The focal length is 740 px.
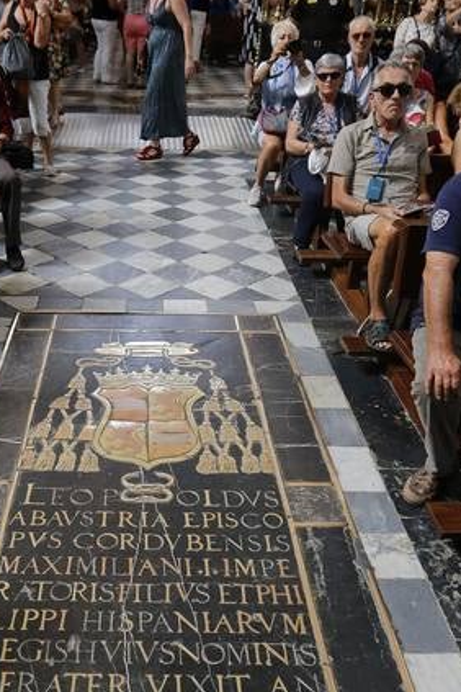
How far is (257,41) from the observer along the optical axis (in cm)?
970

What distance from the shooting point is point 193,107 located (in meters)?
10.5

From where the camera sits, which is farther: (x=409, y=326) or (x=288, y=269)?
(x=288, y=269)

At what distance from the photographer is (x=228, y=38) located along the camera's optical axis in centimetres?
1515

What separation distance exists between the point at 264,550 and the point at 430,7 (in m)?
6.21

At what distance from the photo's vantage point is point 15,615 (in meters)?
2.32

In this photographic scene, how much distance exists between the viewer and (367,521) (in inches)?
115

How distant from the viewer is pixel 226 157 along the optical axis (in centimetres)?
817

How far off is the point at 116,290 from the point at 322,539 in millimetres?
2523

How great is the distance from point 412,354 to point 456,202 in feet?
2.60

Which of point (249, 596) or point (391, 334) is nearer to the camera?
point (249, 596)

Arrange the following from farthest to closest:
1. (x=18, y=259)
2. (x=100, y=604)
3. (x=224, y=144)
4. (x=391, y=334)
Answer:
1. (x=224, y=144)
2. (x=18, y=259)
3. (x=391, y=334)
4. (x=100, y=604)

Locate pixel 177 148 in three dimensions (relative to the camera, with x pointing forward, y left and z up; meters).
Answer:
(8.49, 0.62, 2.22)

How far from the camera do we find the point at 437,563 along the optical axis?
2747 millimetres

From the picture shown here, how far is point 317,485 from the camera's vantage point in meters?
3.08

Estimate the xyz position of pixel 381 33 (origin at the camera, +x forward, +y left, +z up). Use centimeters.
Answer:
(928, -175, 368)

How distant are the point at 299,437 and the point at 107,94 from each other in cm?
896

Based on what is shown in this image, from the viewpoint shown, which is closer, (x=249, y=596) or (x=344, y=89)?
(x=249, y=596)

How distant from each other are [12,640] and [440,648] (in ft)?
4.42

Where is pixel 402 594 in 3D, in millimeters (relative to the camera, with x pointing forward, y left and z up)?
(2575, -582, -852)

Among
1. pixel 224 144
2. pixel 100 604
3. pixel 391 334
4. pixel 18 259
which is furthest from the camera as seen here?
pixel 224 144

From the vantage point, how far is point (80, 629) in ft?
7.53

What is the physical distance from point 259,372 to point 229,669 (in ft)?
6.27
